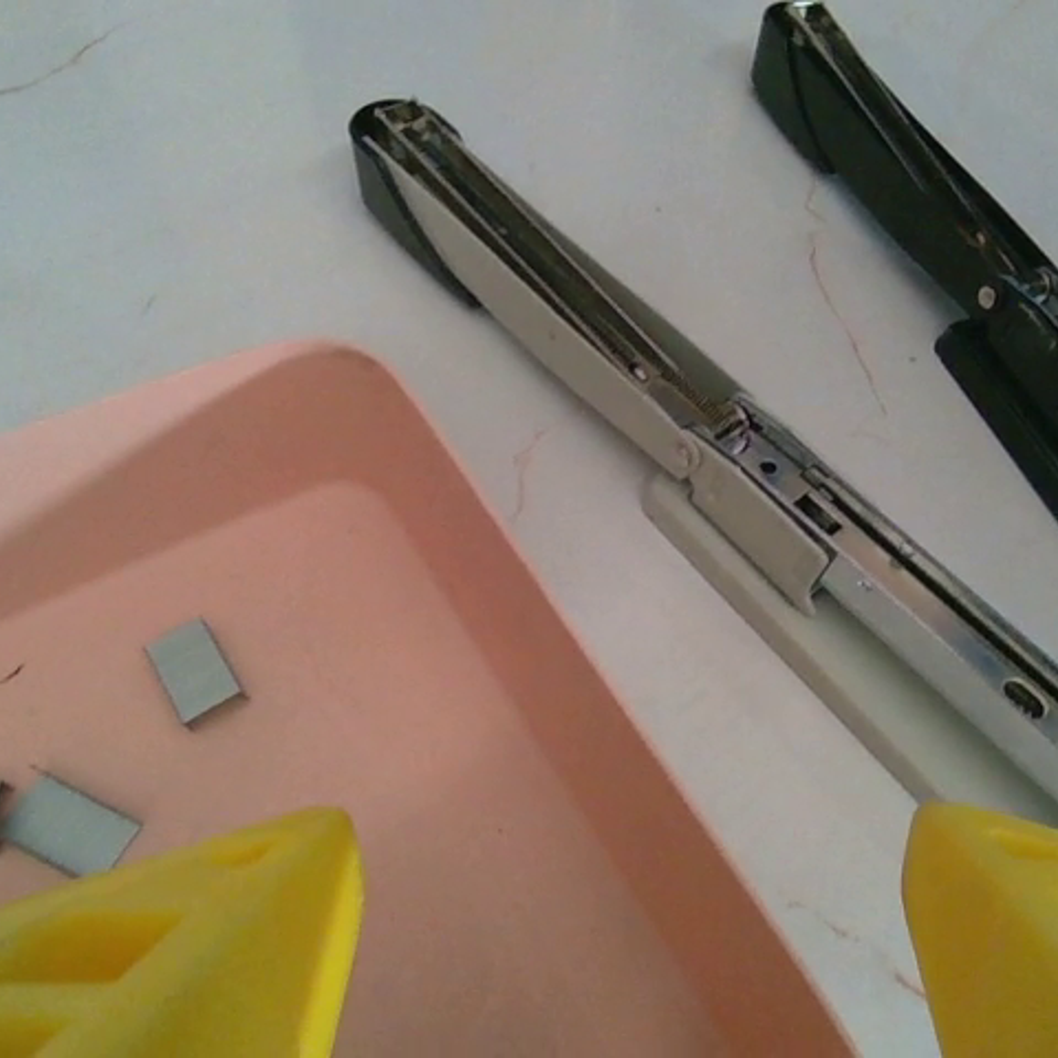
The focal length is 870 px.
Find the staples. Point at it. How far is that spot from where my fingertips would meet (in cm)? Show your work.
Where the fingertips would meet: pixel (632, 850), depth ~ 9.4 cm
Staples: pixel (199, 668), depth ~ 17.5 cm
Ahead = object depth - fingertip depth = 17.5 - 9.4 = 8.1 cm
Right of the fingertips ~ -8.7 cm
Down from the fingertips ~ -0.6 cm
Distance = sqrt(ahead**2 + right**2 + down**2) = sqrt(8.1**2 + (-8.7)**2 + (-0.6)**2) = 11.9 cm
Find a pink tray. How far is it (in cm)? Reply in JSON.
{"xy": [497, 660], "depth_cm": 18.4}
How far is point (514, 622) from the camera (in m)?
0.167
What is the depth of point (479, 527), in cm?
16.4
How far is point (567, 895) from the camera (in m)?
0.166
